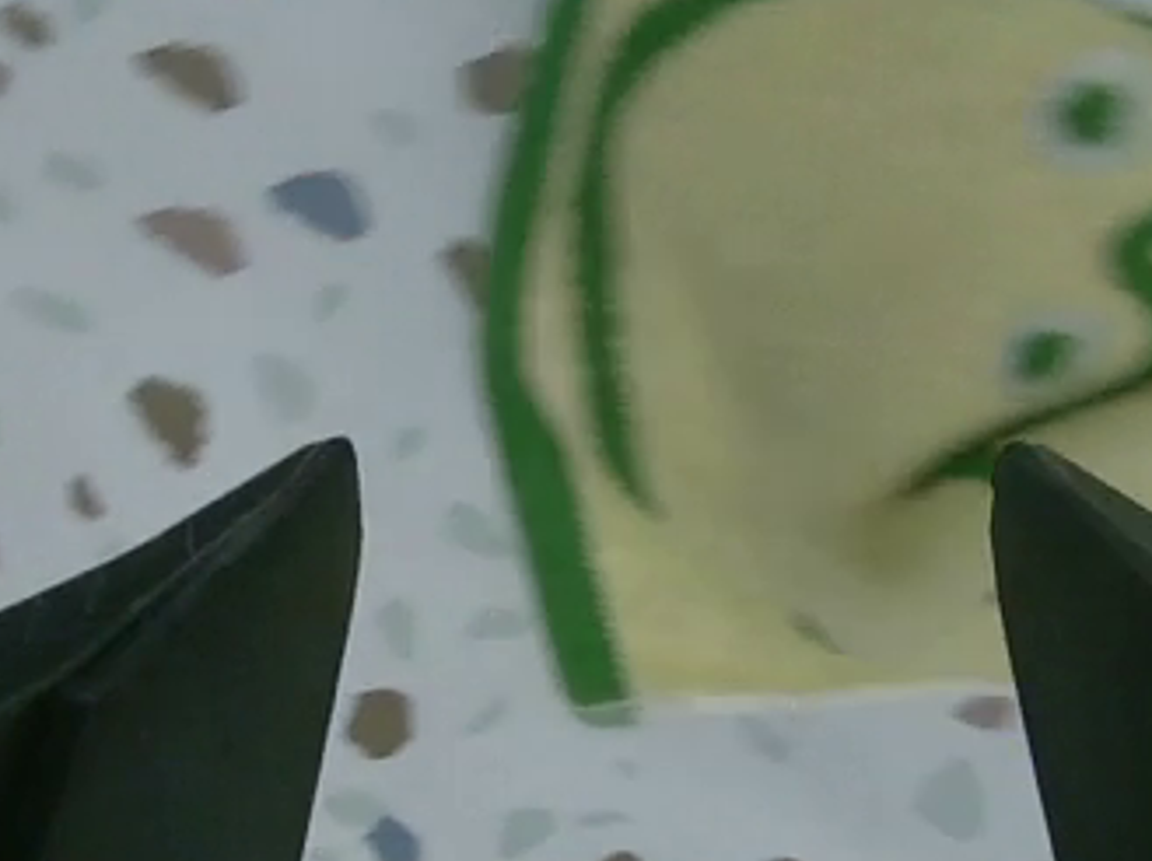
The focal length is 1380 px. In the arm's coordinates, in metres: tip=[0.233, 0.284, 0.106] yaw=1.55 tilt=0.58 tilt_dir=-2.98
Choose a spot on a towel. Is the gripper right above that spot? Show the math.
Towel: at (873, 204)
Where the gripper would land: (735, 282)
Gap right in the image ≈ 0.022 m
Gap up in the image ≈ 0.013 m
Image right, in the arm's axes = (cos(yaw), sin(yaw)) = (cos(1.55), sin(1.55)) = (0.021, 1.000)
Image up, in the arm's axes = (-sin(yaw), cos(yaw)) = (-1.000, 0.021)
Move = gap right × image right + gap up × image up = 0.022 × (0.021, 1.000) + 0.013 × (-1.000, 0.021) = (-0.013, 0.022) m
Goal = tip + move = (0.233, 0.284) + (-0.013, 0.022) = (0.220, 0.306) m
Length of the move = √((-0.013)² + 0.022²) = 0.026 m
Lined up (within 0.02 m)? 0.026 ≥ 0.02, so no
